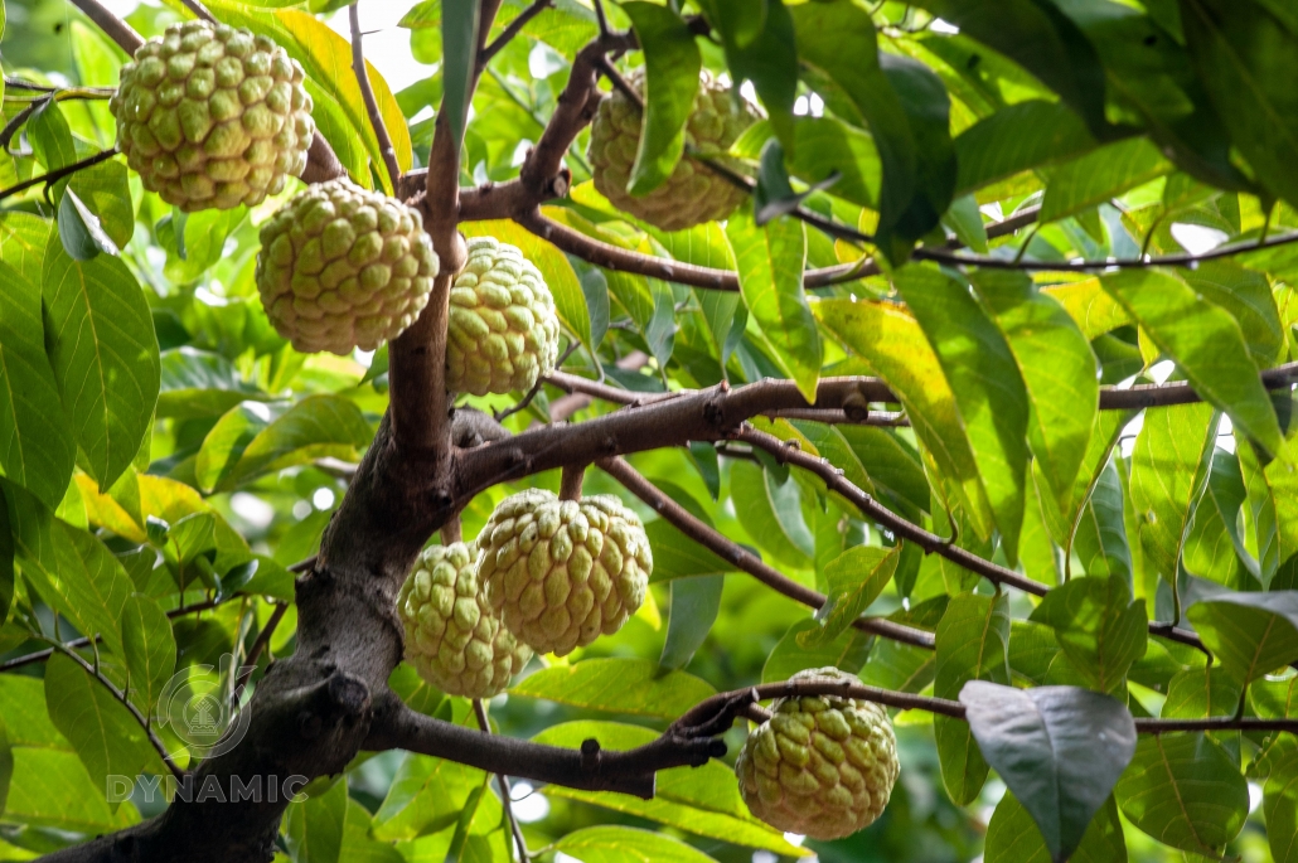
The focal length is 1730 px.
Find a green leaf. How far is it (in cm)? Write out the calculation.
Position in the image: (977, 388)
Endpoints: (935, 268), (1015, 560)
Size in the image = sqrt((1015 - 935)^2 + (560 - 268)^2) = 303 px
Real size ≈ 12.1 cm
Distance from the camera = focal length * real size / size in the image = 1730 * 12.1 / 303 = 69.1 cm
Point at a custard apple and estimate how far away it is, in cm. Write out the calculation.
Position in the image: (212, 117)
Endpoints: (119, 88), (310, 142)
Size in the image = sqrt((310 - 119)^2 + (142 - 88)^2) = 198 px
Real size ≈ 8.7 cm
Distance from the camera = focal length * real size / size in the image = 1730 * 8.7 / 198 = 76.0 cm
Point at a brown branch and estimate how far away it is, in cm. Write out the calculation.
Position in the image: (911, 528)
Endpoints: (736, 435), (1204, 649)
Size in the image = sqrt((1204 - 736)^2 + (649 - 435)^2) = 515 px
Real size ≈ 25.8 cm
Distance from the camera = focal length * real size / size in the image = 1730 * 25.8 / 515 = 86.7 cm
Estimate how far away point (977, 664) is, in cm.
85.6
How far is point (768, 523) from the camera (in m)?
1.195
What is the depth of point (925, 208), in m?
0.636
